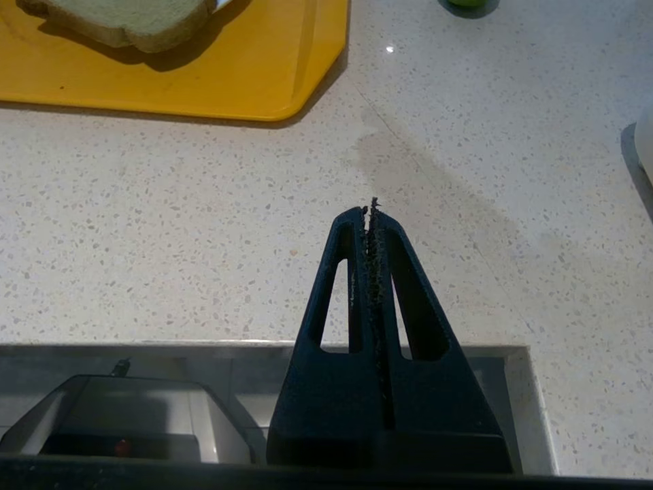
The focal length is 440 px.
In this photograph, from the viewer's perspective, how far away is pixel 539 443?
253 millimetres

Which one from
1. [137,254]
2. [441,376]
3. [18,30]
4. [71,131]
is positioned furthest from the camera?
[18,30]

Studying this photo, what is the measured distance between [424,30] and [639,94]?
0.624 feet

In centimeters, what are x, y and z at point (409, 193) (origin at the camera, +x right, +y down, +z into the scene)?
(5.9, -3.7, 31.5)

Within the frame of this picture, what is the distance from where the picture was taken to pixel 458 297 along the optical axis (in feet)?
0.932

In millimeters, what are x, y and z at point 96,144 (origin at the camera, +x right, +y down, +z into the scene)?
(-167, -73, 317)

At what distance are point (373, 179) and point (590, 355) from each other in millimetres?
180

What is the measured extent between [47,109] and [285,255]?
217 mm

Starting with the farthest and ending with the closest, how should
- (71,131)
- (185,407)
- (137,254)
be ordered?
(185,407), (71,131), (137,254)

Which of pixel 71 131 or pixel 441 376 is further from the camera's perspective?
pixel 71 131

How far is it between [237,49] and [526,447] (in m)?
0.356

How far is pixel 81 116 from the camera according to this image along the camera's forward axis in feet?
1.073

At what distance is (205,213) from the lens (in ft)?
0.980

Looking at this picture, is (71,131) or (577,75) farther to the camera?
(577,75)

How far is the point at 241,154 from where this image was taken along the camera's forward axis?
1.051 ft

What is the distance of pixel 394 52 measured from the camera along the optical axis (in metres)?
0.372

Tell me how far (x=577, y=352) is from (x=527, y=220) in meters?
0.094

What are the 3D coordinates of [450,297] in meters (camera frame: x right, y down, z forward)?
(0.080, 0.034, 0.284)

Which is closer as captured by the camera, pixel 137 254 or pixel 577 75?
pixel 137 254

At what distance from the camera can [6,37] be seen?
35.7 centimetres

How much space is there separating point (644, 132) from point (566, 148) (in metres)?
0.050

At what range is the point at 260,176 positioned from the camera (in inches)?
12.34

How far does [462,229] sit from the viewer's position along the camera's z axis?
0.306 m
